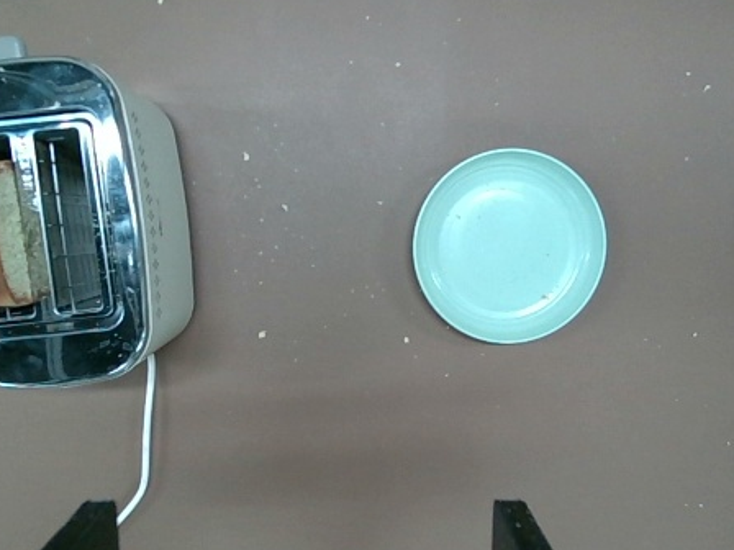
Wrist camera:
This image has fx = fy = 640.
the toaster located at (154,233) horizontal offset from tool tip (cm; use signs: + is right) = -14.6
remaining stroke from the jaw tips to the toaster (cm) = 35.4
